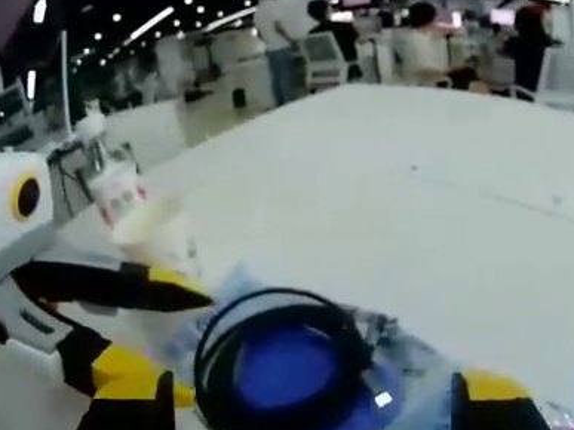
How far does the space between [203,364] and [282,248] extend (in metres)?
0.147

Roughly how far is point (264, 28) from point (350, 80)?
1214 millimetres

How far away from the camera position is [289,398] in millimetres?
160

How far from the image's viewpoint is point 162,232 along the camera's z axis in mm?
233

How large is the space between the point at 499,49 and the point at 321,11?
5.495ft

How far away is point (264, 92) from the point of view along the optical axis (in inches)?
183.93

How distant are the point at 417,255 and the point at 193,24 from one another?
590.0cm

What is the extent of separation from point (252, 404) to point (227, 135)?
0.669 m

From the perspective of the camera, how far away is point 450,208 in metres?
0.309

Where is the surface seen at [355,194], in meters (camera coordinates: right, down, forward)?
(0.081, -0.025, 0.371)

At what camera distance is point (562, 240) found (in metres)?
0.222

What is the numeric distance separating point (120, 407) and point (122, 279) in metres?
0.113

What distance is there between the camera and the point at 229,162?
1.870ft

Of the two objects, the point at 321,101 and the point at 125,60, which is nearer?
the point at 321,101

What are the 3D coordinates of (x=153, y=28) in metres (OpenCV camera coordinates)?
(-2.375, -3.297, 4.479)

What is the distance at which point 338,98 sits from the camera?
34.48 inches

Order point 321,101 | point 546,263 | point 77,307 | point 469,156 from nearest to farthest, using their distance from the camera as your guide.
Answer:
point 546,263, point 77,307, point 469,156, point 321,101

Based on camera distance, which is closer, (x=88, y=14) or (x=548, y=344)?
(x=548, y=344)

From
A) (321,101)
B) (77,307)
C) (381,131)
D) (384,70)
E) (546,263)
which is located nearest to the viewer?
(546,263)

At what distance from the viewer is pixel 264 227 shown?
0.350 meters

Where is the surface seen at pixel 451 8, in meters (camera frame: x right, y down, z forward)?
(1.549, -2.082, 2.285)

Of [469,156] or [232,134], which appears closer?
[469,156]

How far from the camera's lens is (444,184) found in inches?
13.90
